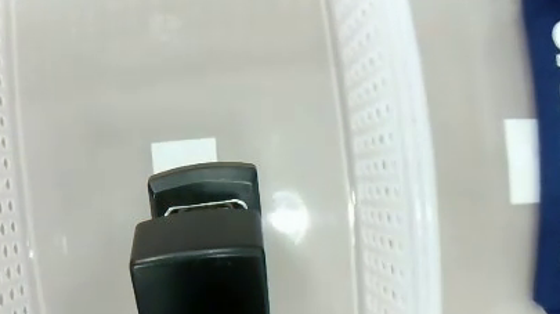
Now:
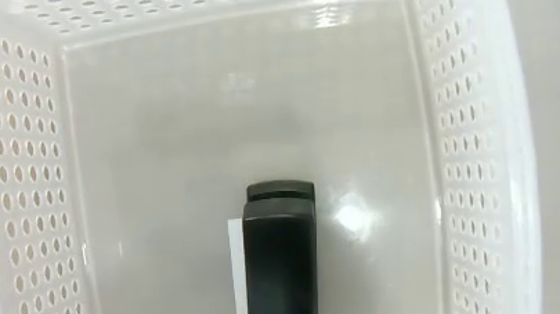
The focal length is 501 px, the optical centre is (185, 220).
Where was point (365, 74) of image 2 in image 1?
[278, 17]
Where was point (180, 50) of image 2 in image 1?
out of view
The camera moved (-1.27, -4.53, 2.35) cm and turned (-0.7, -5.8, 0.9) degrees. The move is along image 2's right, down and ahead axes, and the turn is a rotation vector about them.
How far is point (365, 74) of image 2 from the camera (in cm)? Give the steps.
Match in image 1: (278, 17)
Lens distortion: too large to triangulate
Depth ≈ 22.9 cm
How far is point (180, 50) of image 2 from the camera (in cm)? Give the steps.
Match in image 1: out of view, so can't triangulate
Depth ≈ 24.6 cm
